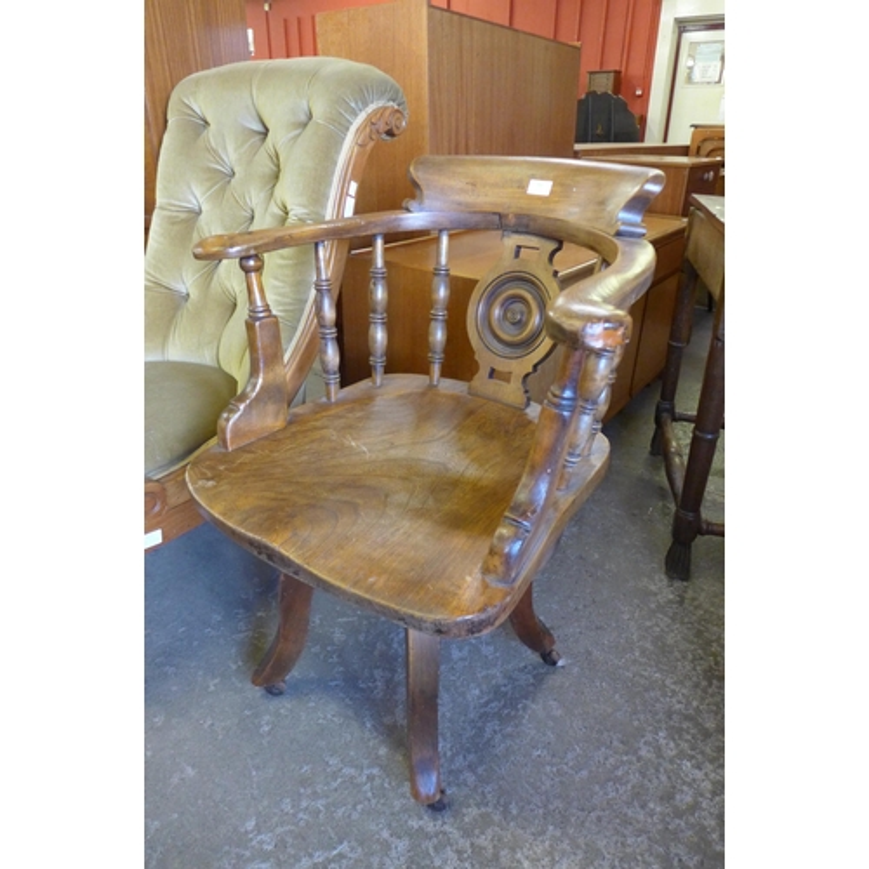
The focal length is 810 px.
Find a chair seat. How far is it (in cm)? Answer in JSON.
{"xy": [383, 497], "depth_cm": 100.8}
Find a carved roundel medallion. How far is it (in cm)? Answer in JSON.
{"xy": [513, 317], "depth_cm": 119.8}
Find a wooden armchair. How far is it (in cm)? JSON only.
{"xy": [433, 438], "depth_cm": 113.5}
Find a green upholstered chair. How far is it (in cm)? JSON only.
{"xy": [238, 190], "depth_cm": 140.2}
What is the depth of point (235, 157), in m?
1.416
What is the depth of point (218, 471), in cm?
104.7
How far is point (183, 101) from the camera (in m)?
1.487
